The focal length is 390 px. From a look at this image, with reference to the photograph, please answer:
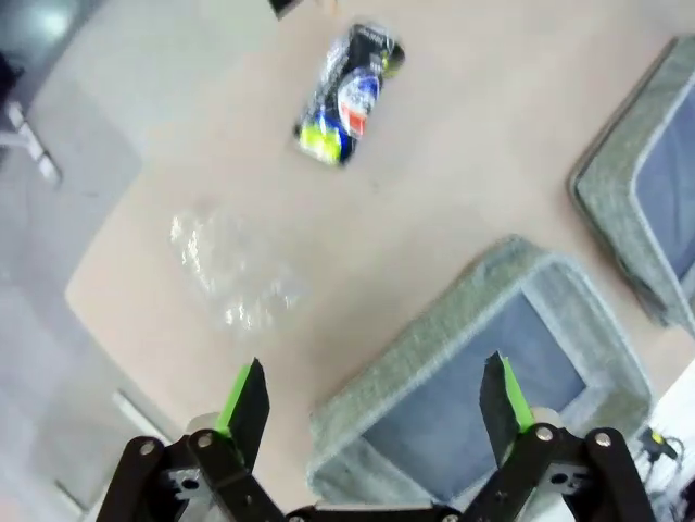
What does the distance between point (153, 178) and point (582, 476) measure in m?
0.381

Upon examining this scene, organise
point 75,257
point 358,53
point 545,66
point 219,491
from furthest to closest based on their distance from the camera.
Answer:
point 75,257
point 545,66
point 358,53
point 219,491

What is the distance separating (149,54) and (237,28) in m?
0.332

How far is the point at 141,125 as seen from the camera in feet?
3.798

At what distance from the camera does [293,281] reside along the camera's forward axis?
0.350 meters

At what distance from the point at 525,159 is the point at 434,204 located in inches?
3.74

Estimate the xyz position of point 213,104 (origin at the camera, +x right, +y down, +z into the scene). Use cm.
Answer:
(-12.4, -14.5, 32.1)

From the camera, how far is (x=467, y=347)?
1.153 ft

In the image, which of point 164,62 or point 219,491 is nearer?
point 219,491

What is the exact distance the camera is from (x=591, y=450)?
82mm

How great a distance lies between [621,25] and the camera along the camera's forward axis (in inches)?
11.36

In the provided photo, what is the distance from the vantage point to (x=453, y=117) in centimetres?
31.9

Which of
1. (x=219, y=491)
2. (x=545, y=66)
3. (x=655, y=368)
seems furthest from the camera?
(x=655, y=368)

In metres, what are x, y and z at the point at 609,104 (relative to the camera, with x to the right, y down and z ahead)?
(0.256, -0.160, 0.308)

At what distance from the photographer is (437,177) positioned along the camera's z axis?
1.082 feet

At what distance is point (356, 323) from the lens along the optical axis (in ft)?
1.168

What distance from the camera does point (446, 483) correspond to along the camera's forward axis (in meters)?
0.380

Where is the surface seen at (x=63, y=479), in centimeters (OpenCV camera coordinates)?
(-155.7, 115.1, 149.7)

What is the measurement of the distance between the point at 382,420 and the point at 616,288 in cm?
27.4

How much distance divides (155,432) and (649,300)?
1.655m

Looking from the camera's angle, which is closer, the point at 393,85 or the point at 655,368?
the point at 393,85

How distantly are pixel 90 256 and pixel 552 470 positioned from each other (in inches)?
16.79
